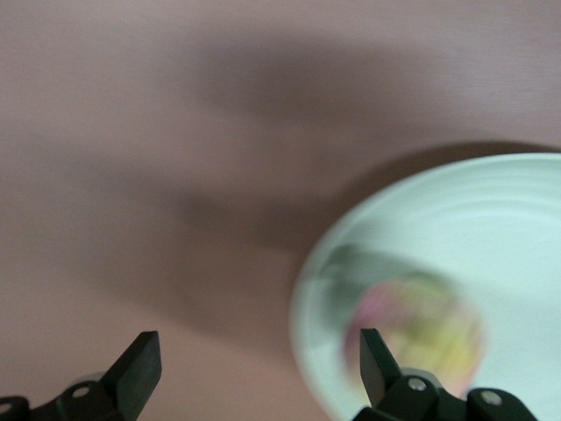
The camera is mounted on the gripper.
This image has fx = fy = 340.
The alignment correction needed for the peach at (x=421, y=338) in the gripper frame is 8.1 cm to the right and 0.5 cm down.
